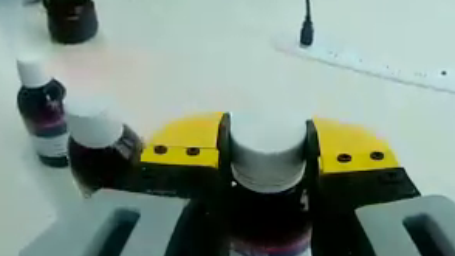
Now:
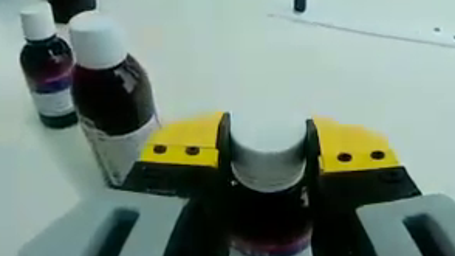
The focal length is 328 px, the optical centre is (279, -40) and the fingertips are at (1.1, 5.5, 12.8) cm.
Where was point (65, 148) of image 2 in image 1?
[59, 188]
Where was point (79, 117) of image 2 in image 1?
[70, 162]
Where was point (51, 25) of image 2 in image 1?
[48, 68]
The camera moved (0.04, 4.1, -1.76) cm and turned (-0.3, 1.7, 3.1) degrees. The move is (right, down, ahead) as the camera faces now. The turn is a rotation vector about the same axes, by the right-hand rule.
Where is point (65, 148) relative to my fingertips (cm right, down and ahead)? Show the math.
Same point in image 1: (59, 188)
Lens distortion: too large to triangulate
Depth ≈ 18.0 cm
Right of the camera ≈ -16.4 cm
Down from the camera ≈ 14.3 cm
From the fingertips = (right, down, depth) - fingertips = (-16.4, 14.3, 18.0) - (1.1, 5.5, 12.8) = (-17.5, 8.8, 5.2) cm
Between the fingers? no
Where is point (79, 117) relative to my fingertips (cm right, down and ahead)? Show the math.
Same point in image 1: (70, 162)
Lens distortion: too large to triangulate
Depth ≈ 14.0 cm
Right of the camera ≈ -11.0 cm
Down from the camera ≈ 8.6 cm
From the fingertips = (right, down, depth) - fingertips = (-11.0, 8.6, 14.0) - (1.1, 5.5, 12.8) = (-12.1, 3.1, 1.2) cm
Between the fingers? no
